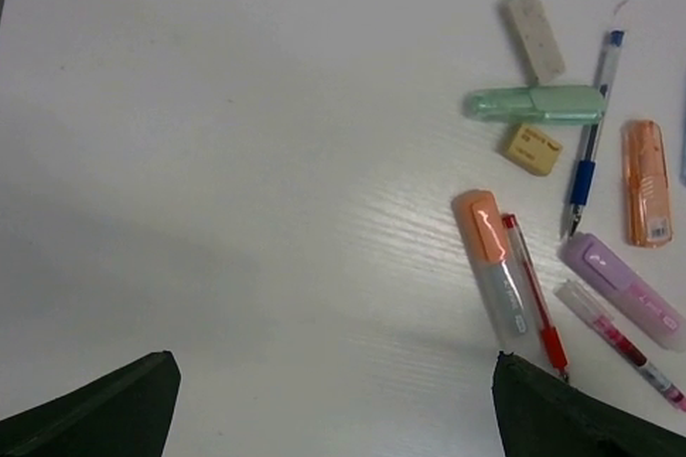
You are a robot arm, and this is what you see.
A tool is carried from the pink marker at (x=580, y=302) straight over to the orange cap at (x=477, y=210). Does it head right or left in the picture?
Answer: Left.
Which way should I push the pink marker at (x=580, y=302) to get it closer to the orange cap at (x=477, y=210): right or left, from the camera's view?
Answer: Left.
